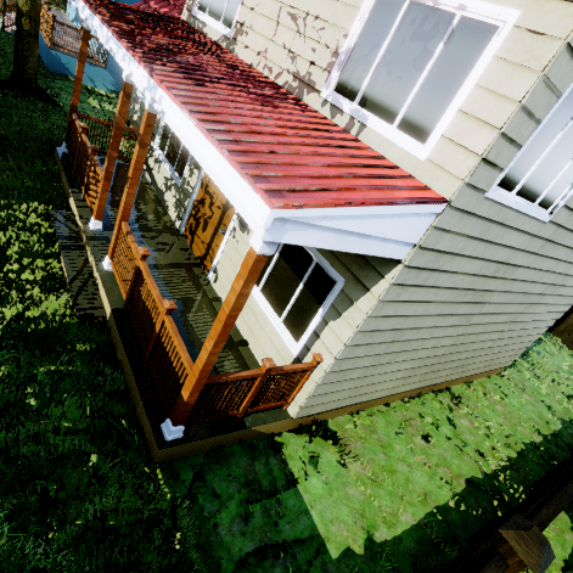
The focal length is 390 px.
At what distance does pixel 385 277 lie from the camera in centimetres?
447

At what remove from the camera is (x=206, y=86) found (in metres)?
4.84

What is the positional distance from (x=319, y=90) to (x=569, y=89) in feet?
9.43

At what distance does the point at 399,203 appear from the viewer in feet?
11.6

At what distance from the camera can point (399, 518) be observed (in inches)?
213

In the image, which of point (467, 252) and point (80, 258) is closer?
point (467, 252)

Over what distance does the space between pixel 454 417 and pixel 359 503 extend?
3.75m

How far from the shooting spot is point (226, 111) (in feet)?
13.8

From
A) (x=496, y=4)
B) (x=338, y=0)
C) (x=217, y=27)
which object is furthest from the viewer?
(x=217, y=27)

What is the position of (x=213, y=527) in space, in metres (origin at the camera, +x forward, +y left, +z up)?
(4.20, 0.81, -2.67)

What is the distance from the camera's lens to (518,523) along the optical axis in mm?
2873

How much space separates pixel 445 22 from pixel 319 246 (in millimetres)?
2790

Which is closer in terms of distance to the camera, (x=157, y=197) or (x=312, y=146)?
(x=312, y=146)

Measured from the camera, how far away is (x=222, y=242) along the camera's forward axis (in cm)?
711

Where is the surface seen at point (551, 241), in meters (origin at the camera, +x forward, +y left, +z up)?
(6.11, -4.09, 0.68)

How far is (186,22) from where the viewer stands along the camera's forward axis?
27.5 feet

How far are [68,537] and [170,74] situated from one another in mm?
5081

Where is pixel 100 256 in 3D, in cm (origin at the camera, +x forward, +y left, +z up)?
(654, 315, 50)

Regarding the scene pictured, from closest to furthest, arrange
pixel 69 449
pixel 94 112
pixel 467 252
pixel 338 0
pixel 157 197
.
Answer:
pixel 69 449 → pixel 467 252 → pixel 338 0 → pixel 157 197 → pixel 94 112

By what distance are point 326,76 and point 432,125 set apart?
188 cm

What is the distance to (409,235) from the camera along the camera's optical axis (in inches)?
157

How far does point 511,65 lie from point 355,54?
2046 mm
